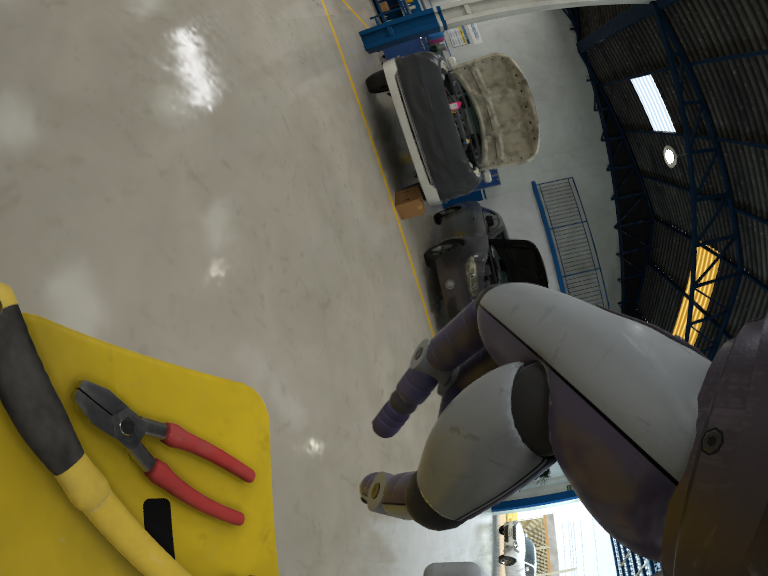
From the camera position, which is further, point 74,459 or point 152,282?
point 152,282

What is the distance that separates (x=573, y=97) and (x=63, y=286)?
10882mm

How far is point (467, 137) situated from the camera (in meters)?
4.334

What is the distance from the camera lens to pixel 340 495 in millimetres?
1533

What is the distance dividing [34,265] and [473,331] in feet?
2.973

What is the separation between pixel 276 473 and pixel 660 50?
329.12 inches

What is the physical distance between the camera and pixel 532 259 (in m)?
4.709

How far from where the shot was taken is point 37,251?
0.516 meters

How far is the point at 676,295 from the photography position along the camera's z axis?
7536mm

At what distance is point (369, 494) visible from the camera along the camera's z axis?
134 mm

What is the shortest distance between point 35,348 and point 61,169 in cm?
86.3

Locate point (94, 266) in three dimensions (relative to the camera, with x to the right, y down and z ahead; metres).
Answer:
(-0.736, -0.055, 0.675)

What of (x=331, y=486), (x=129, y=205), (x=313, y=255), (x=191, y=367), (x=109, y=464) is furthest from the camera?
(x=313, y=255)

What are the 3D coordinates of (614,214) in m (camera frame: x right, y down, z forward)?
(7.052, -2.249, 8.933)

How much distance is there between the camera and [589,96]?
769.0cm

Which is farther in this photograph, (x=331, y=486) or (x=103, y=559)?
(x=331, y=486)

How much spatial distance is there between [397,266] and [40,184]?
314.6 centimetres

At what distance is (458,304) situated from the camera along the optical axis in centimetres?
440.8

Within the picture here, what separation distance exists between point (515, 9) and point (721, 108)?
397.6 centimetres

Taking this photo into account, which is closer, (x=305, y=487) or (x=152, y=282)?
(x=152, y=282)

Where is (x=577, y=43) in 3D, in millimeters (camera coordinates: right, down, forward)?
(5371, -6787, 6986)

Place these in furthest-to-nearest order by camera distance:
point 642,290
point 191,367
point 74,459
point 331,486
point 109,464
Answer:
point 642,290 → point 331,486 → point 191,367 → point 109,464 → point 74,459

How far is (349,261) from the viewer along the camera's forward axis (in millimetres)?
2339
